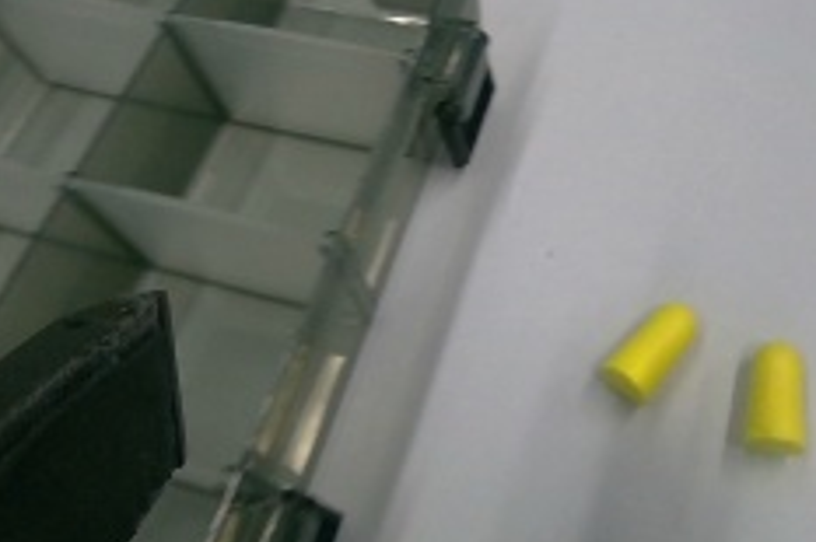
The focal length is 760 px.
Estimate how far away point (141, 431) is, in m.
0.078
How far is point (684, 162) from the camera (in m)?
0.206
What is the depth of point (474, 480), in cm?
17.4
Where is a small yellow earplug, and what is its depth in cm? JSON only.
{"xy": [775, 414], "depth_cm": 16.2}
